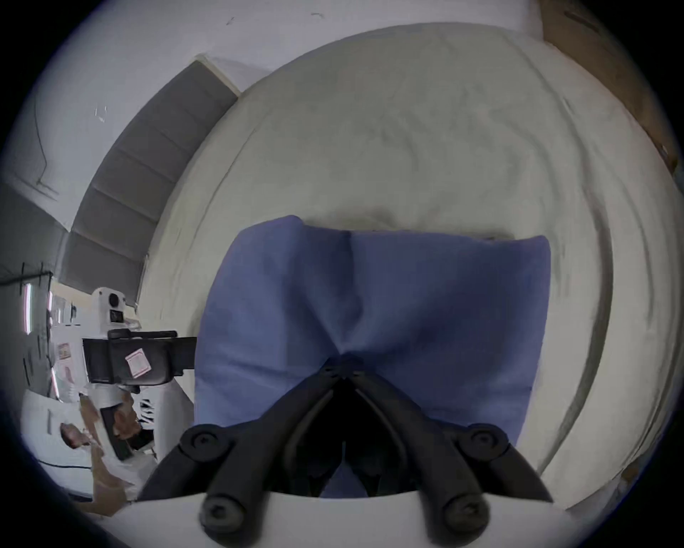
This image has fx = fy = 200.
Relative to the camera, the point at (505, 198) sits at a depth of 10 centimetres.
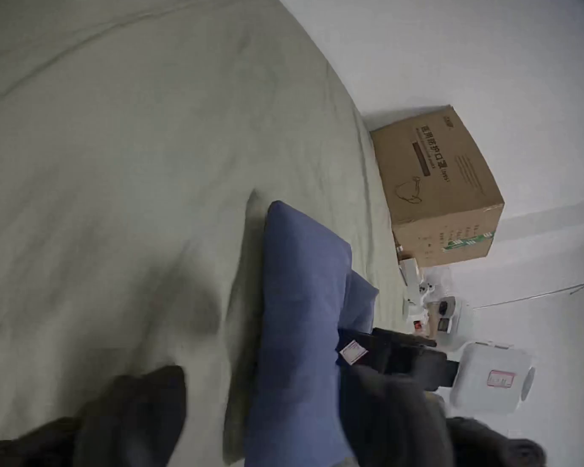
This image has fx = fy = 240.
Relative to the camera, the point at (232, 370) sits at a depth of 12 centimetres.
